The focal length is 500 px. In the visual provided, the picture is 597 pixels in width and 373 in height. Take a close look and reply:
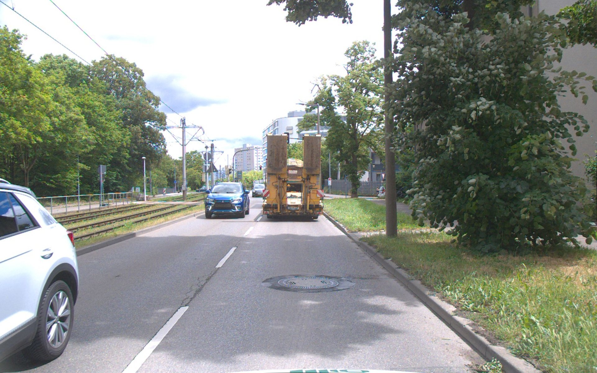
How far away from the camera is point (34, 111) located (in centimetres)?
3420

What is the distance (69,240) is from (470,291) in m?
4.64

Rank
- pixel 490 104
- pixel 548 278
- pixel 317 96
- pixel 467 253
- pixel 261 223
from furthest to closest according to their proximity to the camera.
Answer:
pixel 317 96, pixel 261 223, pixel 467 253, pixel 490 104, pixel 548 278

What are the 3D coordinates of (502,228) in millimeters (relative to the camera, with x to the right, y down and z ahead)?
(3590, 781, 9065)

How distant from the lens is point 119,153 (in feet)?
193

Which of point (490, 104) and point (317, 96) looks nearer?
point (490, 104)

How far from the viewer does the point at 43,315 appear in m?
4.04

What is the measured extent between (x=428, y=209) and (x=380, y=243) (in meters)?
1.54

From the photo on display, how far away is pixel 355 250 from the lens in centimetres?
1171

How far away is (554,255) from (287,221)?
42.7 feet

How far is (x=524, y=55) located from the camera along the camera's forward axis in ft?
30.9

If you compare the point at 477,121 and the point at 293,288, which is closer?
the point at 293,288

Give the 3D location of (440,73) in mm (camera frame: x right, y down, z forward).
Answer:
(2574, -1962, 9414)

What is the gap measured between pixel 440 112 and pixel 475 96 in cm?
67

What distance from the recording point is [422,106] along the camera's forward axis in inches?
403

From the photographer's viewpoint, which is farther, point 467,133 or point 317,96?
point 317,96

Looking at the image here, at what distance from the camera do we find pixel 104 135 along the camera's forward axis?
52099 mm

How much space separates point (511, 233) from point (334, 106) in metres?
37.7

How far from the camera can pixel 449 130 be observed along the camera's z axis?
10.0 metres

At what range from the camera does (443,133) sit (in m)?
9.68

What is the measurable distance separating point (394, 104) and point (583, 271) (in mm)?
6038

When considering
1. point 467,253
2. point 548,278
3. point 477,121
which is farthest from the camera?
point 467,253

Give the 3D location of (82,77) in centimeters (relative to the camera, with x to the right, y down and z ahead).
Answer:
(-2738, -1250, 6223)
